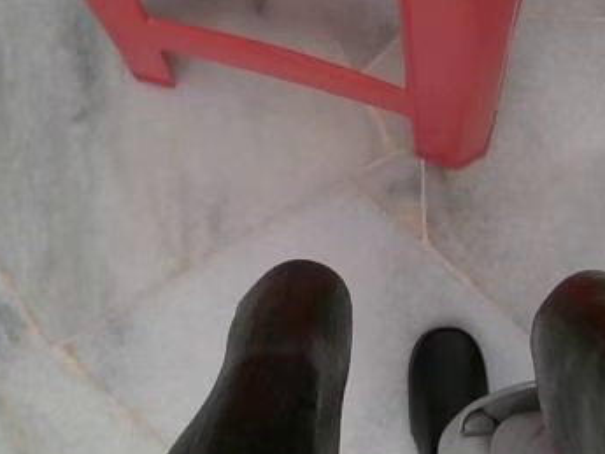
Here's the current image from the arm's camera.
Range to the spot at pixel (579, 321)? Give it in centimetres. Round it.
9 centimetres, roughly.
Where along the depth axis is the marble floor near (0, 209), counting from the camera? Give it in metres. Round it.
It's roughly 0.70 metres from the lens.
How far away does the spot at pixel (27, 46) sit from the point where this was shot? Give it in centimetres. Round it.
Estimated at 71 centimetres.
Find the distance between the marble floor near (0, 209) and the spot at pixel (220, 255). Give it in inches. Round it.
Roughly 8 inches in a straight line.
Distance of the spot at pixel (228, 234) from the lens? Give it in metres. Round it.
Looks like 0.66 metres.
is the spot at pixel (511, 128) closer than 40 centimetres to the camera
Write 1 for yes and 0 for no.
0
